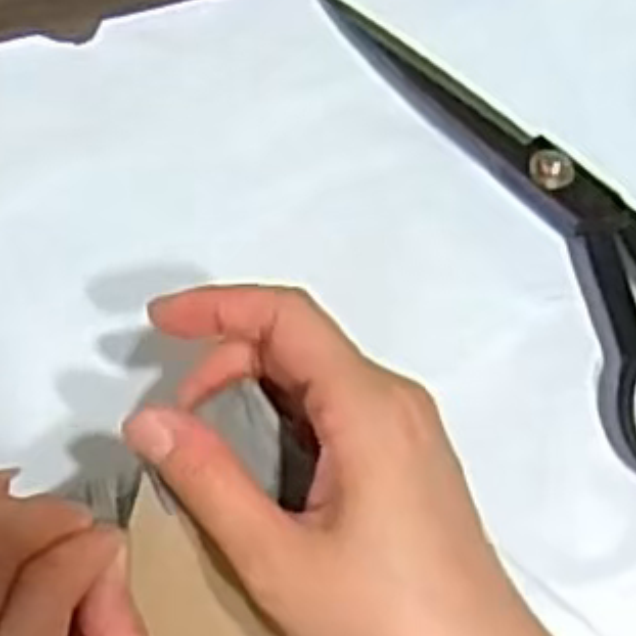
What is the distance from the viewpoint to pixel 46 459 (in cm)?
43.6

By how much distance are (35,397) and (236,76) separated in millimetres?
153

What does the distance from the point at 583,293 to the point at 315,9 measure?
0.156m

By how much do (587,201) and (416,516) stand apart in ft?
0.574

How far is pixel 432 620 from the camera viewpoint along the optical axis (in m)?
0.345

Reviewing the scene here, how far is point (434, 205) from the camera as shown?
487mm

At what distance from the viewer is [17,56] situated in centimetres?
50.5

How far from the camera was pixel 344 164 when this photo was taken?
49.4cm

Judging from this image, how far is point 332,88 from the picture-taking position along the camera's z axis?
19.90 inches

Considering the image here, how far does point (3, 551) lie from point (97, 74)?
0.792 feet

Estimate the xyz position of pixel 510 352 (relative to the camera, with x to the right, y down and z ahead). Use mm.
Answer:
(67, 12, 464)

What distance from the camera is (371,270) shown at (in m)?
0.480

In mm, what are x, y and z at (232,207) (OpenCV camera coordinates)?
(-32, -42, 485)

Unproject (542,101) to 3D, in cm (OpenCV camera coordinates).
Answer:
(8.5, -8.3, 50.5)

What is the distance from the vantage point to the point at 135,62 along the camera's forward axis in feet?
1.661

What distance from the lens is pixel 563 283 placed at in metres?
0.474

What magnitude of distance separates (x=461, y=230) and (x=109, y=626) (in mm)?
206
